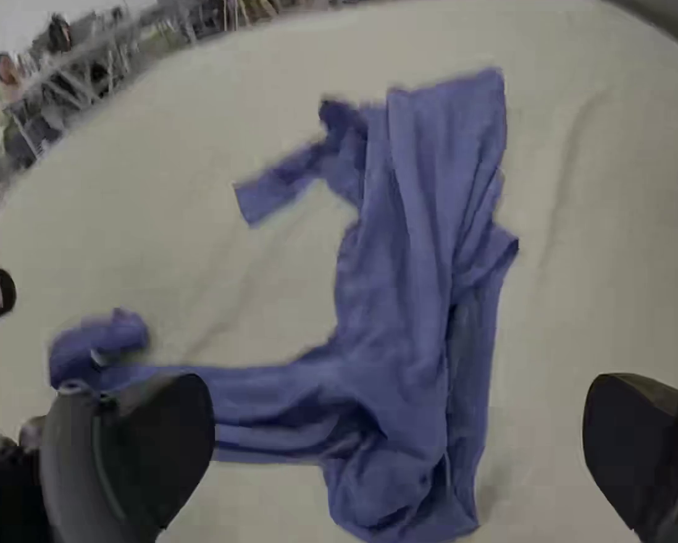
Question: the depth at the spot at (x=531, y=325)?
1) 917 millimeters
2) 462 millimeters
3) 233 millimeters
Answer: 3) 233 millimeters

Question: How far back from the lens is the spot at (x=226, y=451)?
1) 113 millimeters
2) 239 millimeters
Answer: 2) 239 millimeters

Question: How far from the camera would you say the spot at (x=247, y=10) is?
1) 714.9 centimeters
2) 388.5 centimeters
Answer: 2) 388.5 centimeters

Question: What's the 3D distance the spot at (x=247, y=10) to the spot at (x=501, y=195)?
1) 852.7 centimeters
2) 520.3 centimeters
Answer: 2) 520.3 centimeters

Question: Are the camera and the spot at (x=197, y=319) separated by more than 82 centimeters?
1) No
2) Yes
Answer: 1) No

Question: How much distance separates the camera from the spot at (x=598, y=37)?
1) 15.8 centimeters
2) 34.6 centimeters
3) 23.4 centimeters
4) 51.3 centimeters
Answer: 4) 51.3 centimeters

